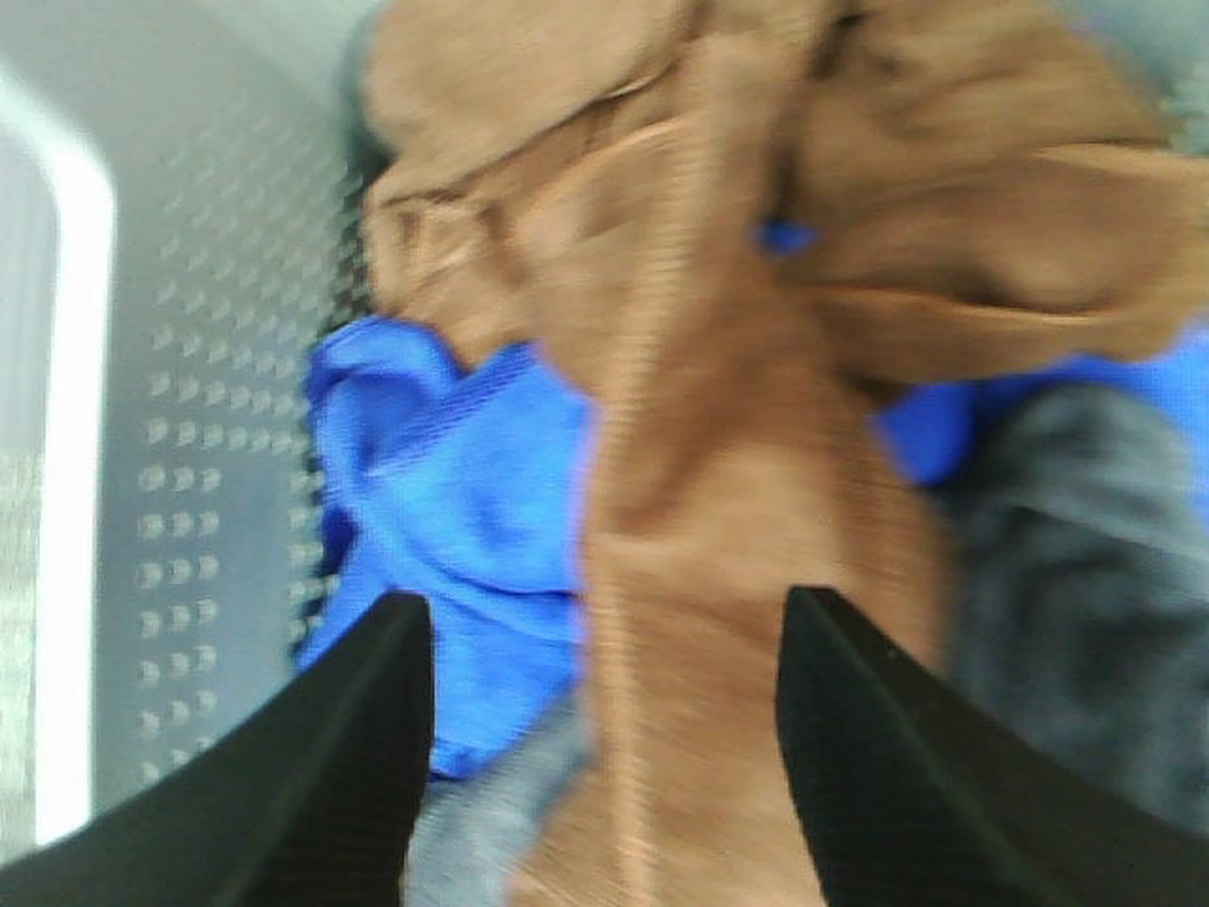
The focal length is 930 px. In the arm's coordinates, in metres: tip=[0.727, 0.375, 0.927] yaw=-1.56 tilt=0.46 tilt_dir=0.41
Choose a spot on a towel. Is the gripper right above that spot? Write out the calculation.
Towel: at (756, 475)
Spot straight below the gripper: (663, 581)
Gap right in the picture: about 0.019 m
Gap up in the picture: about 0.023 m
Picture right, in the arm's axes = (cos(yaw), sin(yaw)) = (cos(-1.56), sin(-1.56)) = (0.011, -1.000)
Picture up, in the arm's axes = (-sin(yaw), cos(yaw)) = (1.000, 0.011)
Move = gap right * picture right + gap up * picture up = 0.019 * (0.011, -1.000) + 0.023 * (1.000, 0.011) = (0.023, -0.019) m
Goal = tip + move = (0.727, 0.375) + (0.023, -0.019) = (0.750, 0.356) m
Length of the move = sqrt(0.023^2 + (-0.019)^2) = 0.030 m
Lined up (within 0.02 m)? 0.030 >= 0.02, so no
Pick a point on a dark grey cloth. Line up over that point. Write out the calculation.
Dark grey cloth: at (1096, 603)
Spot straight below the gripper: (663, 581)
Gap right in the picture: about 0.100 m
Gap up in the picture: about -0.007 m
Picture right, in the arm's axes = (cos(yaw), sin(yaw)) = (cos(-1.56), sin(-1.56)) = (0.011, -1.000)
Picture up, in the arm's axes = (-sin(yaw), cos(yaw)) = (1.000, 0.011)
Move = gap right * picture right + gap up * picture up = 0.100 * (0.011, -1.000) + (-0.007) * (1.000, 0.011) = (-0.006, -0.100) m
Goal = tip + move = (0.727, 0.375) + (-0.006, -0.100) = (0.721, 0.275) m
Length of the move = sqrt((-0.006)^2 + (-0.100)^2) = 0.100 m
Lined up already (within 0.02 m)? 0.100 >= 0.02, so no
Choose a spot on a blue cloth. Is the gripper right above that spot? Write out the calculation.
Blue cloth: at (444, 494)
Spot straight below the gripper: (663, 581)
Gap right in the picture: about -0.062 m
Gap up in the picture: about 0.017 m
Picture right, in the arm's axes = (cos(yaw), sin(yaw)) = (cos(-1.56), sin(-1.56)) = (0.011, -1.000)
Picture up, in the arm's axes = (-sin(yaw), cos(yaw)) = (1.000, 0.011)
Move = gap right * picture right + gap up * picture up = -0.062 * (0.011, -1.000) + 0.017 * (1.000, 0.011) = (0.016, 0.062) m
Goal = tip + move = (0.727, 0.375) + (0.016, 0.062) = (0.743, 0.437) m
Length of the move = sqrt(0.016^2 + 0.062^2) = 0.064 m
Lined up (within 0.02 m)? 0.064 >= 0.02, so no
